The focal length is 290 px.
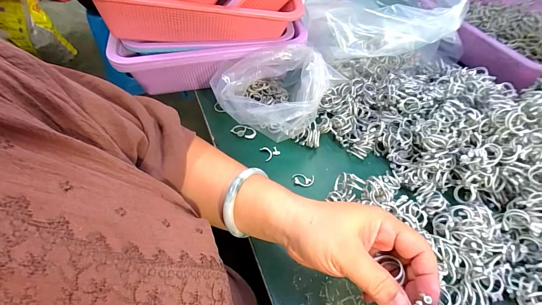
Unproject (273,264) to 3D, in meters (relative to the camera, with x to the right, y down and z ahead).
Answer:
(0.003, 0.125, 0.323)

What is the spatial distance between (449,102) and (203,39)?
356mm

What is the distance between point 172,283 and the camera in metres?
0.17

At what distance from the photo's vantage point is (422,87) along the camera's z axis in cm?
42.7

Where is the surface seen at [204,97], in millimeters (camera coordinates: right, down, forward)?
(-114, -93, 492)

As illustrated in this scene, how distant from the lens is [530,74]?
44.8 cm

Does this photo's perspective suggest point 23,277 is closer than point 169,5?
Yes

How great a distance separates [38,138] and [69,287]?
8.0 centimetres

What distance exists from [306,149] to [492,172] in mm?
227

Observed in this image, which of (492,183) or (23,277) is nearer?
(23,277)

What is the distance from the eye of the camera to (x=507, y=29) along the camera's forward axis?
47.9 centimetres

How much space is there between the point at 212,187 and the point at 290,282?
0.14 meters

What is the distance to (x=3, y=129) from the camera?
14.5 centimetres

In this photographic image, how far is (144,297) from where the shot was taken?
0.16 m

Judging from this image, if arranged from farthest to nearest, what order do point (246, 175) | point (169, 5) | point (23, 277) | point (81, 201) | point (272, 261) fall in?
1. point (169, 5)
2. point (272, 261)
3. point (246, 175)
4. point (81, 201)
5. point (23, 277)

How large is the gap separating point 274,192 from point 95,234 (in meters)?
0.14

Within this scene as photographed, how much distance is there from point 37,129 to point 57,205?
0.04 m

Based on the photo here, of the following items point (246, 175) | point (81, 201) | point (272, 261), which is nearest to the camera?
point (81, 201)

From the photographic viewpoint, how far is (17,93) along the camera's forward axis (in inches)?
6.33

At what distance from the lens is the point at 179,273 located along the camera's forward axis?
7.13 inches

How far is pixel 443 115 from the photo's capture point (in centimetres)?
37.8

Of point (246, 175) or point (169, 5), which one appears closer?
point (246, 175)

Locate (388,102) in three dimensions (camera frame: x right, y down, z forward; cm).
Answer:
(17.3, -7.4, 42.7)
